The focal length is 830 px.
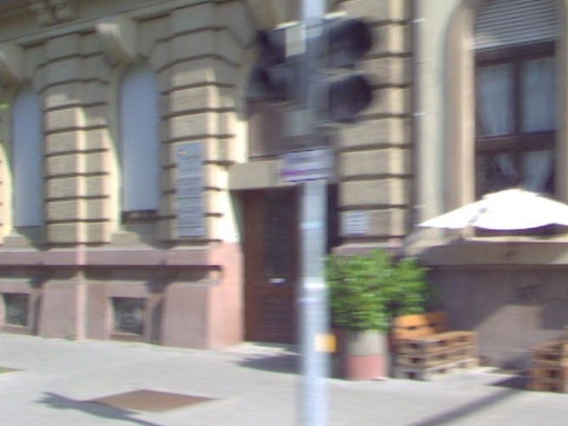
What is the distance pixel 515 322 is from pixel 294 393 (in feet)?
10.3

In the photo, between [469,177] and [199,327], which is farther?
[199,327]

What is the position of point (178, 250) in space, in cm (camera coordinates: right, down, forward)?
(-173, 62, 1426)

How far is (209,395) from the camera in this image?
960 cm

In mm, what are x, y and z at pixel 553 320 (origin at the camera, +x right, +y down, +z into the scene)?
(3422, 1304, 10176)

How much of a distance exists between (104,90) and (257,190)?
3.79 m

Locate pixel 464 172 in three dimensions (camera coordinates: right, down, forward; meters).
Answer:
(2.45, -0.54, 11.10)

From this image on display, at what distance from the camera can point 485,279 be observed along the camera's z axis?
35.5 feet

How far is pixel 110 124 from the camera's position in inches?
629

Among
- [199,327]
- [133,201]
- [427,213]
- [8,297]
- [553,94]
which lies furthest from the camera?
[8,297]

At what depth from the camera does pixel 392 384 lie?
31.8 ft

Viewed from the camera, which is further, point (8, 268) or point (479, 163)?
point (8, 268)

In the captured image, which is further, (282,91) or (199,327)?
(199,327)

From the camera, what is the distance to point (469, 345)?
10621mm

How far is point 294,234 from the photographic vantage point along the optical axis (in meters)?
13.6

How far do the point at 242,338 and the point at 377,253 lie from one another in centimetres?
455

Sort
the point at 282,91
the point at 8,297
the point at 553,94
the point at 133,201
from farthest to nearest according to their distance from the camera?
the point at 8,297 → the point at 133,201 → the point at 553,94 → the point at 282,91

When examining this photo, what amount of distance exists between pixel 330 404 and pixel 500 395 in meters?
1.86

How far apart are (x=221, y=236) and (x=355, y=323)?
4408 millimetres

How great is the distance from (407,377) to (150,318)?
6.08 m

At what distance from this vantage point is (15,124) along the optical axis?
18282 millimetres

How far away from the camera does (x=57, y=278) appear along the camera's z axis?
16.4 metres

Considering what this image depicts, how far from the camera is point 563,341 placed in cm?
1007
